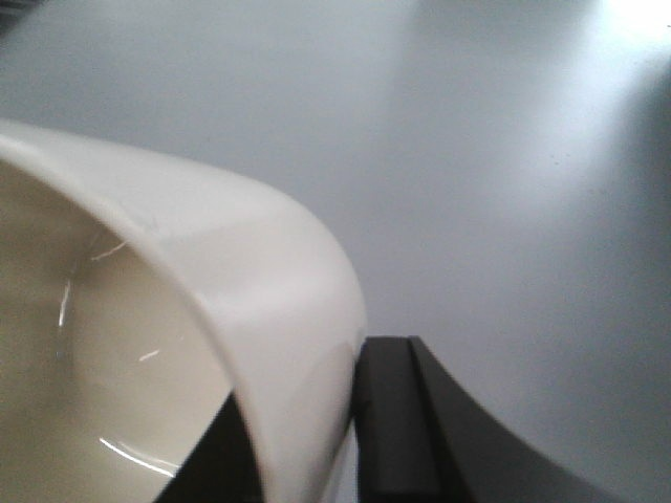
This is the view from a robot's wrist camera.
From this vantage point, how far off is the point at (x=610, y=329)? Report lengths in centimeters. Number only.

118

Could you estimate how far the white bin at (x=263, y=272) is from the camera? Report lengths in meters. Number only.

0.09

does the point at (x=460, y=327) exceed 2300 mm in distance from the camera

nope

